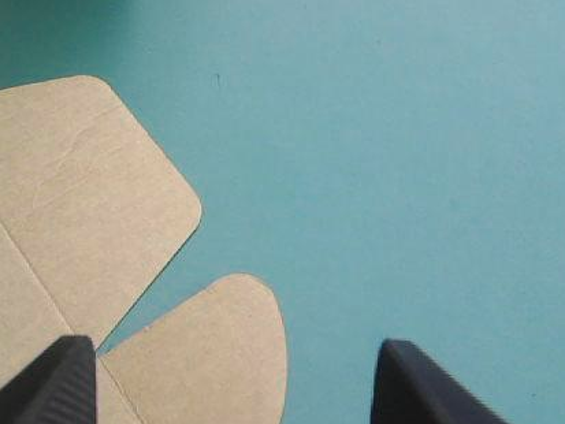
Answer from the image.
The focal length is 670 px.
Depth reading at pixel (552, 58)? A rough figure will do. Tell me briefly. Around 486 millimetres.
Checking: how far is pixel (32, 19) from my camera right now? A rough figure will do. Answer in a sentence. It's 419 millimetres away.
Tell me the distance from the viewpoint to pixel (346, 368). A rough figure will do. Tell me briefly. 361 millimetres from the camera.
